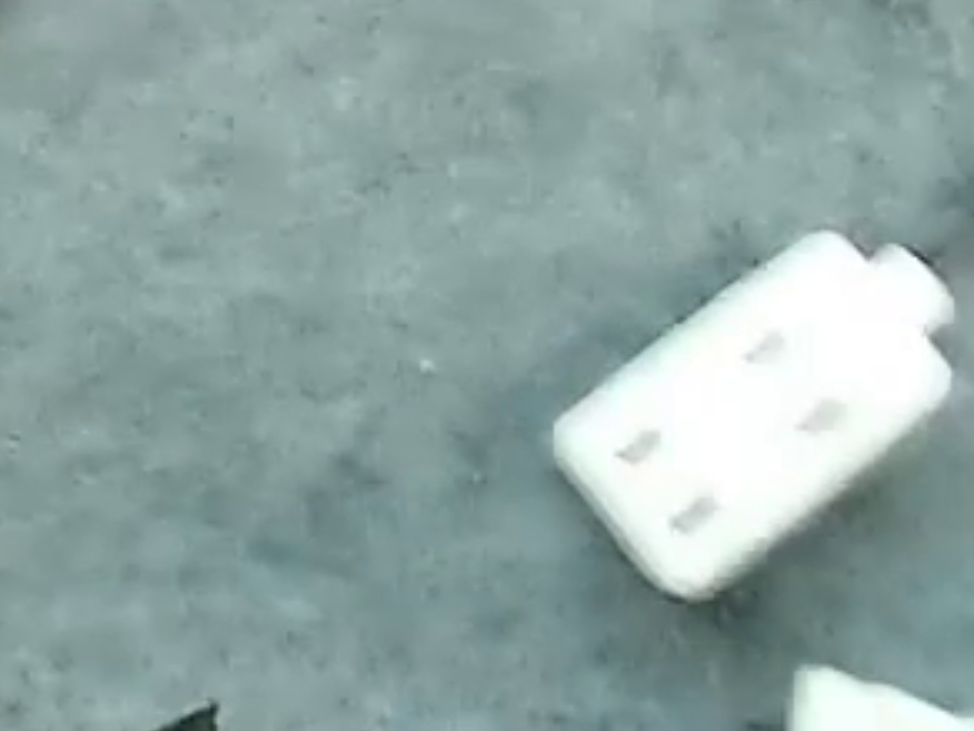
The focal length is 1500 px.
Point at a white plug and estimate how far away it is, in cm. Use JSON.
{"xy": [735, 428], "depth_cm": 20.6}
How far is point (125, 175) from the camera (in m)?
0.238
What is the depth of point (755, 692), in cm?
22.7
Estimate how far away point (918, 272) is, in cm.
21.0
